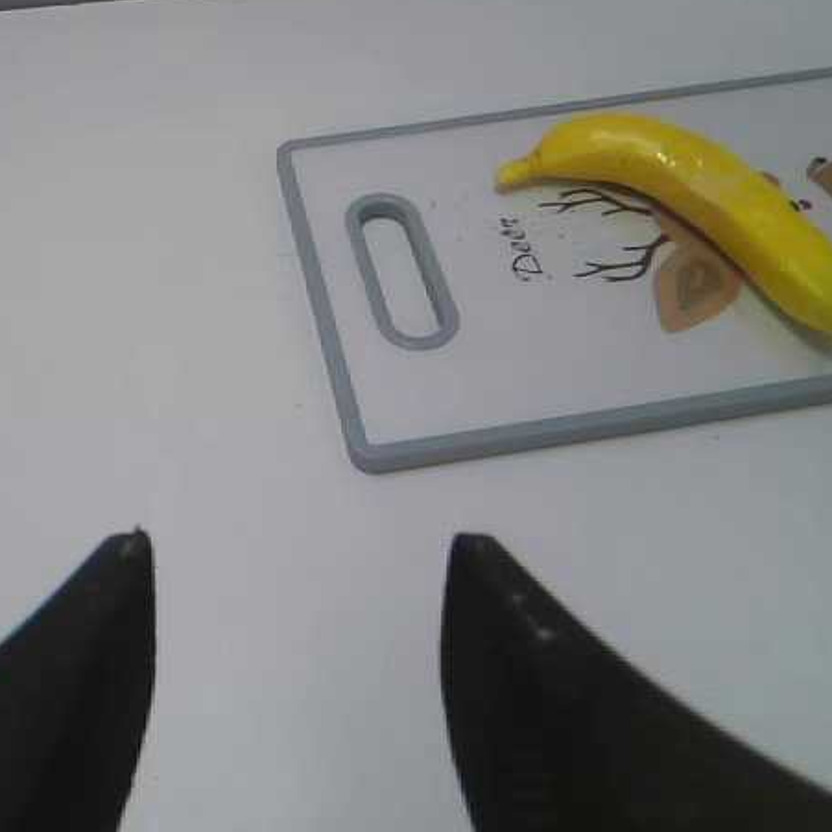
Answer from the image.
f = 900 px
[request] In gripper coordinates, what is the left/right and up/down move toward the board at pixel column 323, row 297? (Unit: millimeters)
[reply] It's 17 millimeters to the right and 56 millimeters down in the gripper's frame.
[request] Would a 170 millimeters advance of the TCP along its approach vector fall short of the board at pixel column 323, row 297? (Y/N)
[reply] Y
